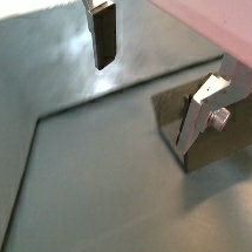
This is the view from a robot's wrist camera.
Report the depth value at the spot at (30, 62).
approx. 39.9 centimeters
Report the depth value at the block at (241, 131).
approx. 21.7 centimeters
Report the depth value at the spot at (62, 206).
approx. 21.7 centimeters
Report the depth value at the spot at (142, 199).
approx. 20.3 centimeters
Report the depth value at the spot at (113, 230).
approx. 18.4 centimeters
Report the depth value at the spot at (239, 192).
approx. 18.7 centimeters
